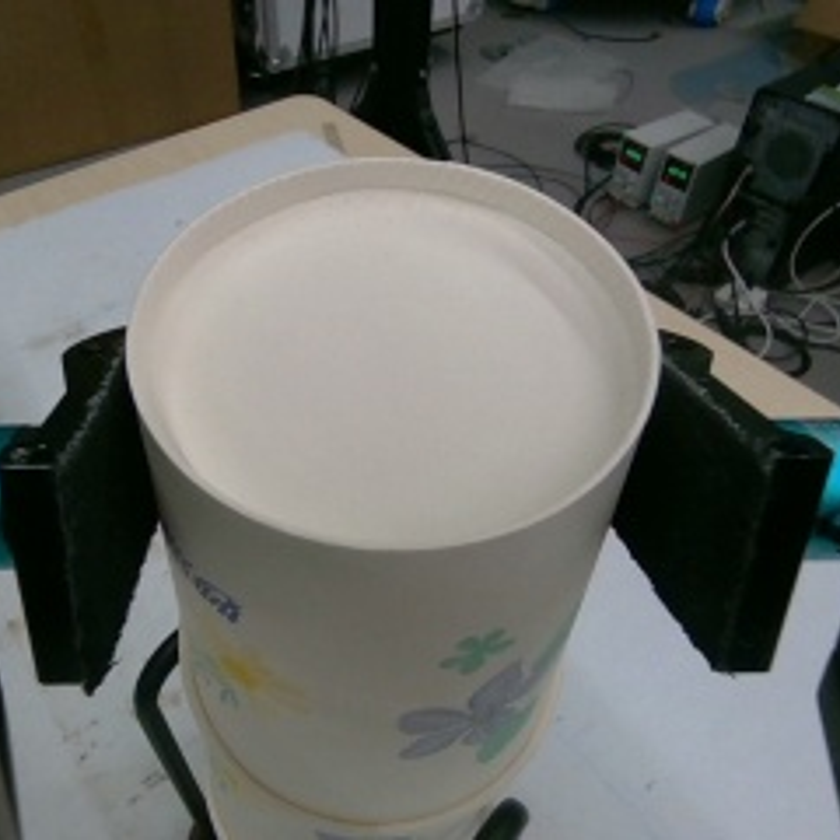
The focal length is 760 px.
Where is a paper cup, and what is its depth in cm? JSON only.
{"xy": [393, 344], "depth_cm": 8.7}
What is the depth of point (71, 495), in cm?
7.5
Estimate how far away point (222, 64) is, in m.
2.064
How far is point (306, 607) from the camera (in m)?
0.077
